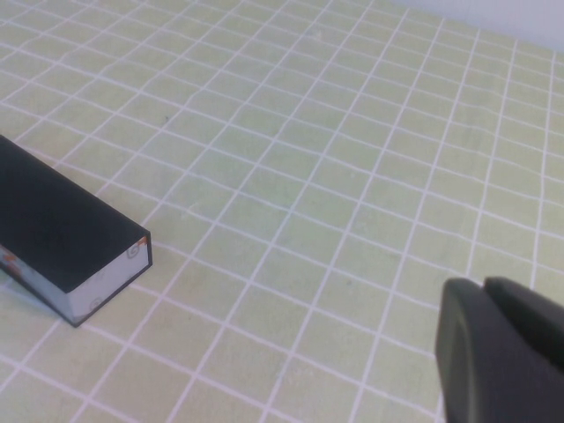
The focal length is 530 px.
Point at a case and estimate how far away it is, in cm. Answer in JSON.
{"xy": [62, 233], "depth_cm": 37.0}
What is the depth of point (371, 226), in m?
0.455
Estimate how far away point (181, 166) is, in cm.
49.1
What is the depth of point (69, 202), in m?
0.390
